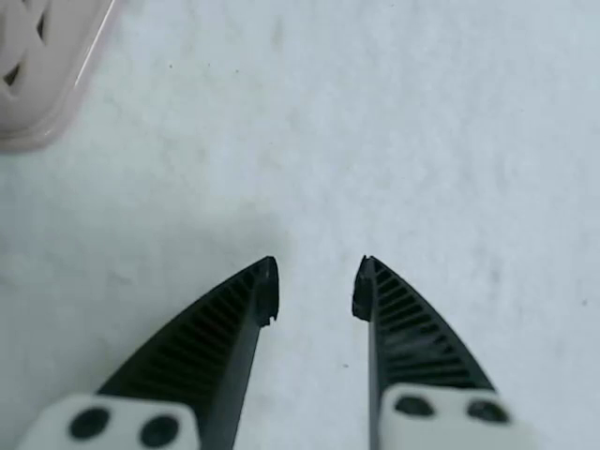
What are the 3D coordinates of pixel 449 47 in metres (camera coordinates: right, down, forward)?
(0.082, -0.104, 0.247)

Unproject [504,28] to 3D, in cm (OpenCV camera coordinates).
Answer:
(12.2, -12.3, 26.5)

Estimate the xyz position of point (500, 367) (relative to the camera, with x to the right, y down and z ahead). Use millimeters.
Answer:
(94, 70, 209)

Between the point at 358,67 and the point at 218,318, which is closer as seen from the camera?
the point at 218,318

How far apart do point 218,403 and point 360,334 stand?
0.12 metres

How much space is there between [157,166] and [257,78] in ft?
0.21

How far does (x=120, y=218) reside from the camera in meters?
0.17

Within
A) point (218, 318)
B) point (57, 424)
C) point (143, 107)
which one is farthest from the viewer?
point (143, 107)

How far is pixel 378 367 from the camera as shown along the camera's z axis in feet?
0.30

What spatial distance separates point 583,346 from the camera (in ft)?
0.74

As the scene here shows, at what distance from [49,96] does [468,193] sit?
20.1 cm

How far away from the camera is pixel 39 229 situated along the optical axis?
0.531 feet

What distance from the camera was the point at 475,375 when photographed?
0.09 m

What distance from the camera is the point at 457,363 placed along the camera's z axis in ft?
0.30

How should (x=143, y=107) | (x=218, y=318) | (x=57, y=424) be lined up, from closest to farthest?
(x=57, y=424) → (x=218, y=318) → (x=143, y=107)

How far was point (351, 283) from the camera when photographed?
0.20 m

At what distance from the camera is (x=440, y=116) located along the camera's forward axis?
233mm

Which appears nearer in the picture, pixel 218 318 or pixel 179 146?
pixel 218 318

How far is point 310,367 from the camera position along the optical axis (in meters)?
0.18

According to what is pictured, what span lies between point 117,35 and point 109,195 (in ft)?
0.24

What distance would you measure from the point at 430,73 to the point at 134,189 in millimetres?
169

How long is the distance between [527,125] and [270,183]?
163 mm

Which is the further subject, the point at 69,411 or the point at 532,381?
the point at 532,381
